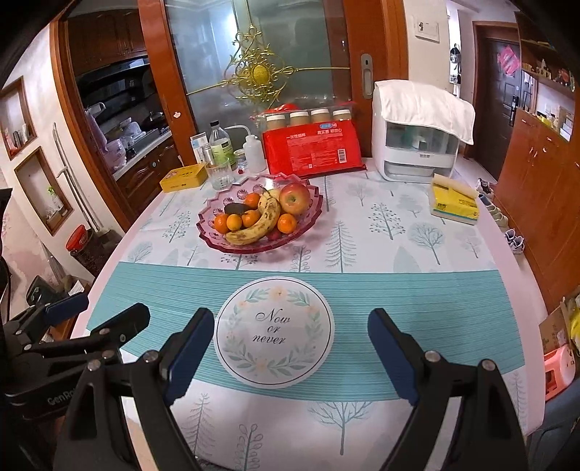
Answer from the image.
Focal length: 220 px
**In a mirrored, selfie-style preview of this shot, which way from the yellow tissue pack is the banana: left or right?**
right

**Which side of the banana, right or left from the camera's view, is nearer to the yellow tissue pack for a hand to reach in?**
right

